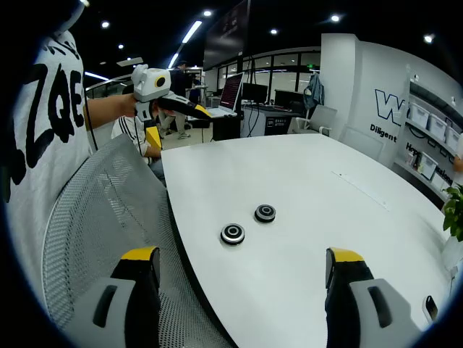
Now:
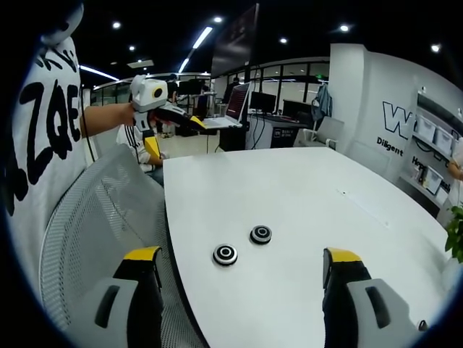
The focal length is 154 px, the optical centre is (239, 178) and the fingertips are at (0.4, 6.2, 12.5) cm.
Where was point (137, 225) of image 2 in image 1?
[140, 214]
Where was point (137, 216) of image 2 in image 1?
[140, 205]
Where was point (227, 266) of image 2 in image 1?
[235, 244]
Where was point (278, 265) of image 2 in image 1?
[284, 242]
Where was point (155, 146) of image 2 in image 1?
[156, 135]
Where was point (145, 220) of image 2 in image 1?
[148, 209]
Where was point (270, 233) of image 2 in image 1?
[274, 211]
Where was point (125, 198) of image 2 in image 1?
[129, 186]
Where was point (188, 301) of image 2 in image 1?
[198, 284]
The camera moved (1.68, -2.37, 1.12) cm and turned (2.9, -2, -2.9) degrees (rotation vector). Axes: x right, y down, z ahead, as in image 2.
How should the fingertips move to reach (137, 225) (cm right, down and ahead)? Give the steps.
In image 1: (140, 214)
Lens distortion: too large to triangulate
Depth by eye ≈ 24.2 cm
Right of the camera ≈ -19.8 cm
Down from the camera ≈ 9.2 cm
From the fingertips = (right, down, depth) − fingertips = (-19.8, 9.2, 24.2) − (0.4, 6.2, 12.5) = (-20.2, 3.0, 11.7) cm
If I closed now, would that point be between the fingertips? no
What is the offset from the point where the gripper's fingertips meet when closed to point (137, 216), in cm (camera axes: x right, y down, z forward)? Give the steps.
In image 1: (140, 205)
Lens distortion: too large to triangulate
Depth by eye ≈ 25.5 cm
Right of the camera ≈ -20.5 cm
Down from the camera ≈ 7.7 cm
From the fingertips = (right, down, depth) − fingertips = (-20.5, 7.7, 25.5) − (0.4, 6.2, 12.5) = (-20.9, 1.5, 13.0) cm
If I closed now, would that point be between the fingertips? no
